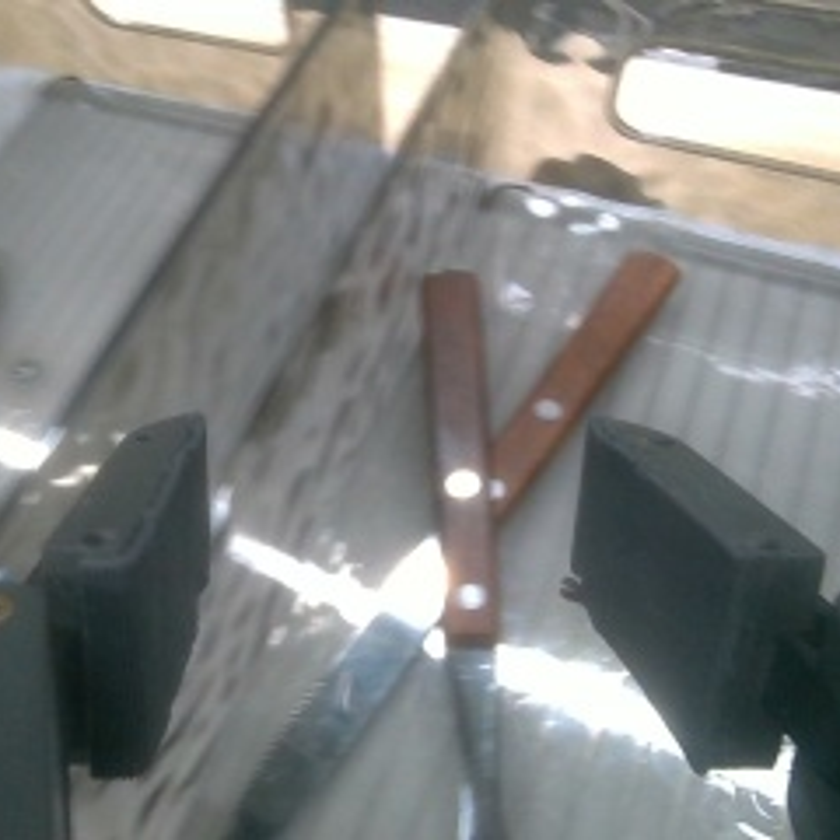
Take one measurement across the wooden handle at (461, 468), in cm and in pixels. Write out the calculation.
Real size ~ 9.6 cm
Edge pixels: (449, 273), (473, 644)
Size in pixels = sqrt((473 - 449)**2 + (644 - 273)**2) = 372 px
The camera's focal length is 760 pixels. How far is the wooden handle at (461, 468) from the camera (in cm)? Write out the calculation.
Distance = focal length * real size / size in pixels = 760 * 9.6 / 372 = 19.6 cm
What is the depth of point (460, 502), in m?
0.182
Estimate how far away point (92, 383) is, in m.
0.148
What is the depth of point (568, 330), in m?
0.227
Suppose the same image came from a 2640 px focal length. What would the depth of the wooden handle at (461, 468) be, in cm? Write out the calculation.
Distance = focal length * real size / size in pixels = 2640 * 9.6 / 372 = 68.1 cm
